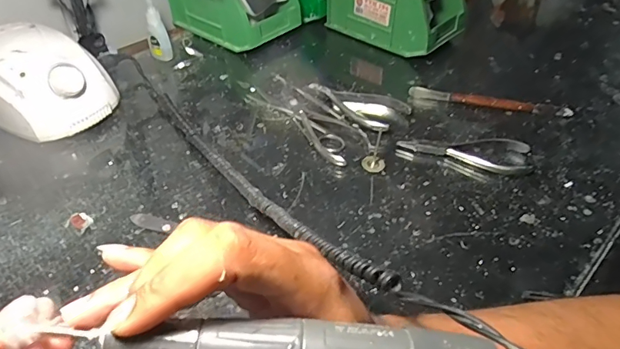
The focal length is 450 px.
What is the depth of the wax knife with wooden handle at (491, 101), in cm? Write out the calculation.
Edge pixels: (408, 91), (574, 112)
True size across the view: about 18.7 cm
Apparent size = sqrt((574 - 408)^2 + (112 - 91)^2) = 167 px
Distance = focal length * true size / apparent size = 450 * 18.7 / 167 = 50.4 cm
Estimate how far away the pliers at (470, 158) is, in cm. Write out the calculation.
Edge pixels: (396, 145), (529, 146)
True size across the view: about 13.2 cm
Apparent size = sqrt((529 - 396)^2 + (146 - 145)^2) = 133 px
Distance = focal length * true size / apparent size = 450 * 13.2 / 133 = 44.7 cm
